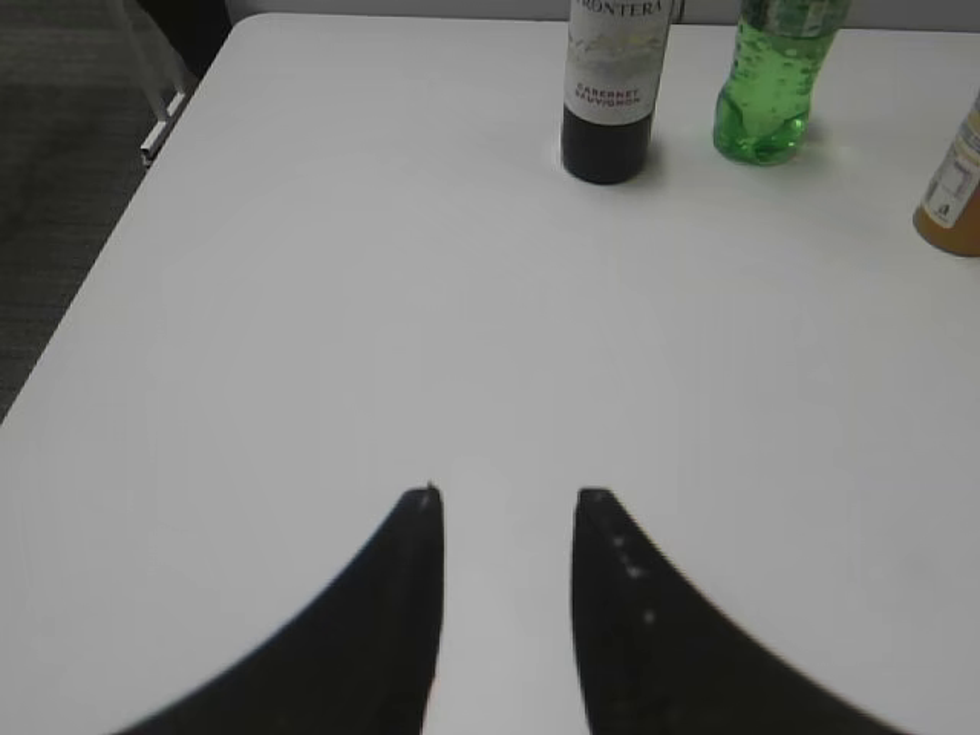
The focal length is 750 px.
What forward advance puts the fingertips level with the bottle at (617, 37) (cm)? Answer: about 40.3 centimeters
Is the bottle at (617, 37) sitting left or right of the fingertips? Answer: right
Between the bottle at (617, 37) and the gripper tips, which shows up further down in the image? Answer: the gripper tips
